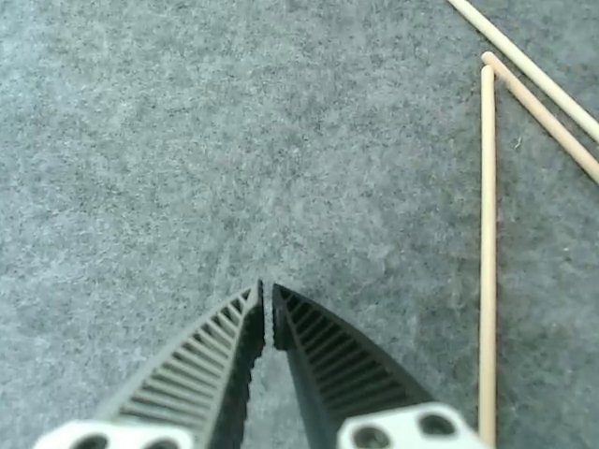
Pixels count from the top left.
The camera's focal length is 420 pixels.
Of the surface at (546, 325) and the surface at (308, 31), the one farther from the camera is the surface at (308, 31).
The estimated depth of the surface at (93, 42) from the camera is 205 mm.
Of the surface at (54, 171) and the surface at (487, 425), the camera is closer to the surface at (487, 425).
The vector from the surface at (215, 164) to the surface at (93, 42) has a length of 89 mm.
